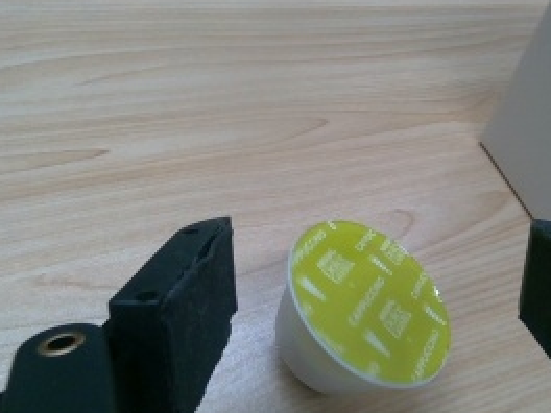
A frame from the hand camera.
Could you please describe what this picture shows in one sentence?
A small white capsule with a yellow-green lid rests on a light wood-grain surface between the dark fingers of a gripper, with part of a pale grey object at the right edge.
I want to know how far the spot at pixel x=516, y=19 is from the camera.
29.8 centimeters
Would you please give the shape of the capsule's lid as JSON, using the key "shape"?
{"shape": "round"}
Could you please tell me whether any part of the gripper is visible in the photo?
Yes, parts of the gripper are visible.
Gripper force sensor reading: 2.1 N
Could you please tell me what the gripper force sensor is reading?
The gripper force sensor is reading 2.1 N.
Is the wooden table at x=151, y=107 out past 10 centimeters from the camera?
Yes
